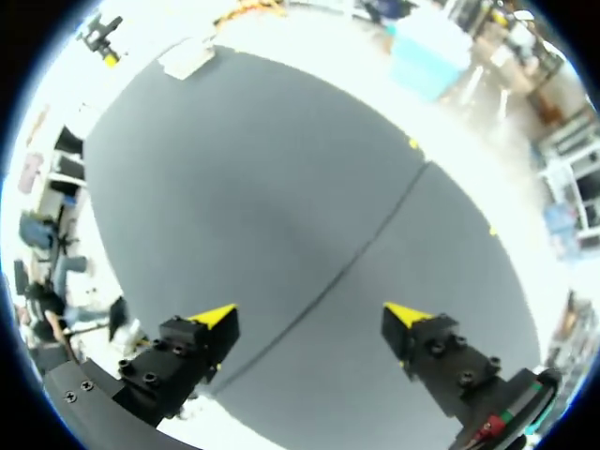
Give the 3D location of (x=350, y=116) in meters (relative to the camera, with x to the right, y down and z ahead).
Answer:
(0.080, -0.233, 0.344)

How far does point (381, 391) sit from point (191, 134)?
65.4cm

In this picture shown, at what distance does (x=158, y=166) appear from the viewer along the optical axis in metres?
0.34

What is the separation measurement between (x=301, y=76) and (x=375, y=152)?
0.857 ft

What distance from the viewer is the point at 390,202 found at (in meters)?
0.32

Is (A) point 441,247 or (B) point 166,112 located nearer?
(A) point 441,247

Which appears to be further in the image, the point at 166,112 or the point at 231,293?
the point at 166,112

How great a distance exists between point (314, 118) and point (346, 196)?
17.2cm

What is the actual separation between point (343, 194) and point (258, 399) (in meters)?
0.41

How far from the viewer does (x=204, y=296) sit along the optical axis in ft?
0.98

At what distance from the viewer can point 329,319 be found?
29.6 centimetres

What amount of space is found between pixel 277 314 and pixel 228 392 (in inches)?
8.24

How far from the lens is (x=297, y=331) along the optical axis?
0.29 metres

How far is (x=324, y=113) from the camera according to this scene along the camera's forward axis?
0.34 meters

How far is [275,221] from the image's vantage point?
1.040ft

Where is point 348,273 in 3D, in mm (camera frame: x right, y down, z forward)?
(60, 62, 306)

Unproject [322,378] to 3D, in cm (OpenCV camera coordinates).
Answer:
(2.1, 25.0, 28.0)

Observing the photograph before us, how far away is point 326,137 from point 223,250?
0.890 ft

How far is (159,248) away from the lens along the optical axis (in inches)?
12.24

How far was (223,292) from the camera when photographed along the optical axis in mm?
301

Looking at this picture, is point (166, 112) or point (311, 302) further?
point (166, 112)
